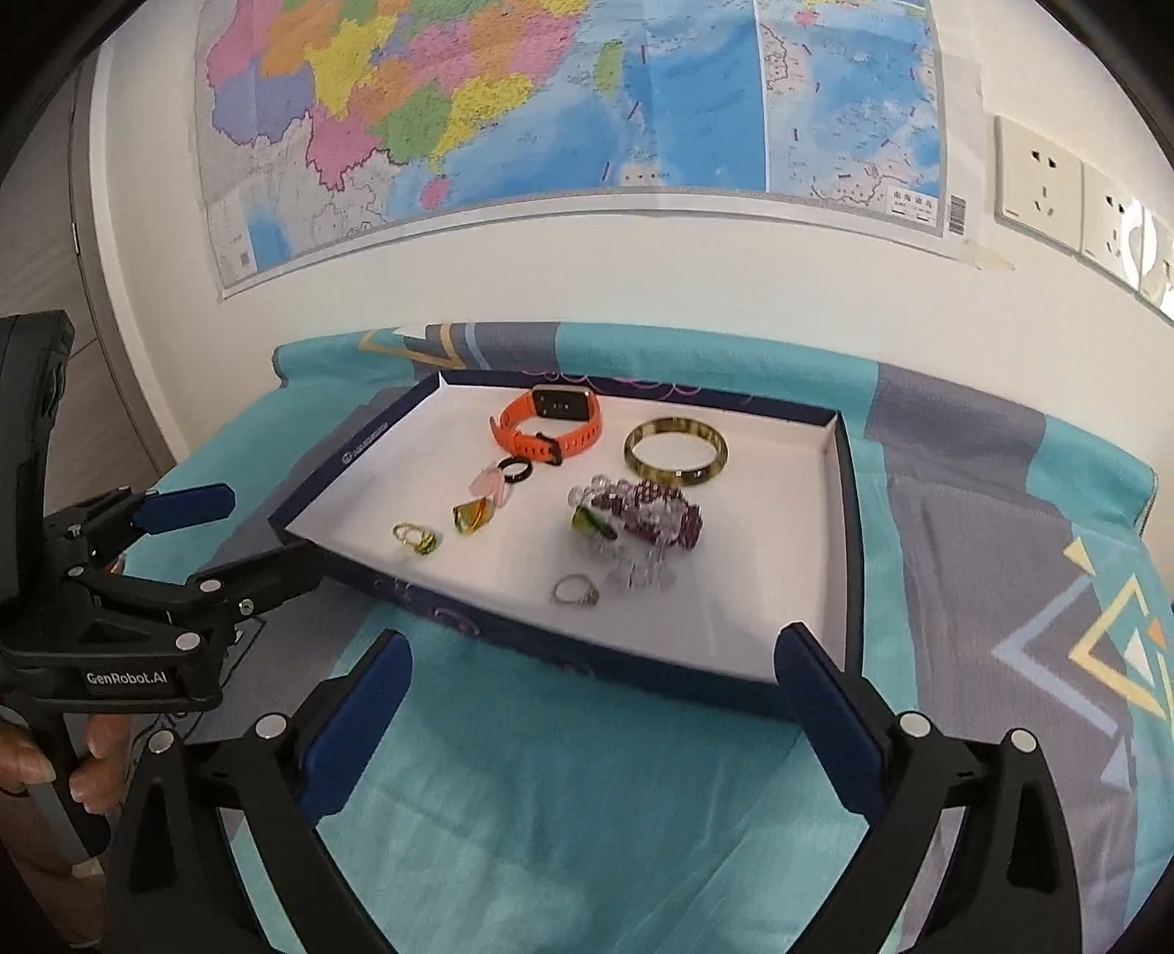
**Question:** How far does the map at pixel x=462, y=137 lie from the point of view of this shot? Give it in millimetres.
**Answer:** I'd say 270 mm.

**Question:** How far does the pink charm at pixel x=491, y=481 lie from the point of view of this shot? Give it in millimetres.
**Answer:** I'd say 255 mm.

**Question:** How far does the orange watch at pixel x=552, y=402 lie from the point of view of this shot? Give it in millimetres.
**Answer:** I'd say 301 mm.

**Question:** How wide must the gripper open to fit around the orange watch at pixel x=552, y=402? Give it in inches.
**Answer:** 2.7 in

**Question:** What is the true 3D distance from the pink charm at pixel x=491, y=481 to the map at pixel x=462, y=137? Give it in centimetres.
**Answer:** Looks like 29.9 cm.

